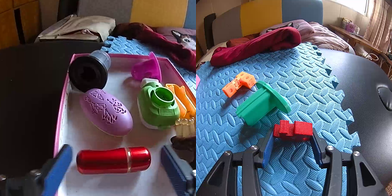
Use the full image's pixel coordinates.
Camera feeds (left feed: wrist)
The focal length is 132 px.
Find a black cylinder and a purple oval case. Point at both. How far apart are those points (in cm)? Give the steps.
Black cylinder: at (88, 73), depth ≈ 17.4 cm
Purple oval case: at (106, 114), depth ≈ 14.1 cm
Offset in the image plane ≈ 6.2 cm
Depth offset = 17.4 - 14.1 = 3.3 cm
Total distance = √(offset in the image plane² + depth offset²) = √(6.2² + 3.3²) = 7.0 cm
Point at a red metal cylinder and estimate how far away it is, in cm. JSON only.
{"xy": [114, 163], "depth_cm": 11.2}
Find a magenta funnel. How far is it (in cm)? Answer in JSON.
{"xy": [147, 69], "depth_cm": 20.3}
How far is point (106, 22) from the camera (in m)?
0.532
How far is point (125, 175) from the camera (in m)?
0.126
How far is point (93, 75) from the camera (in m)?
0.174
